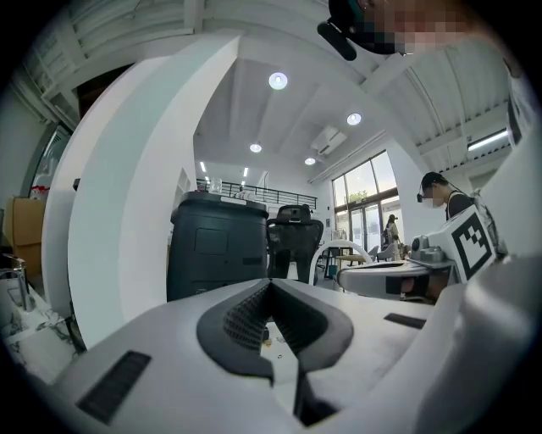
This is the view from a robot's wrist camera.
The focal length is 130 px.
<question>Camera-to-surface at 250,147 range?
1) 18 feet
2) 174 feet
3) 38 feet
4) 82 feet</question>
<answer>1</answer>
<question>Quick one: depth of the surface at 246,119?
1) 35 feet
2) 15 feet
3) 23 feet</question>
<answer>2</answer>
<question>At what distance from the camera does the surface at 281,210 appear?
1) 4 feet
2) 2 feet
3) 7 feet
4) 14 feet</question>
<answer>1</answer>
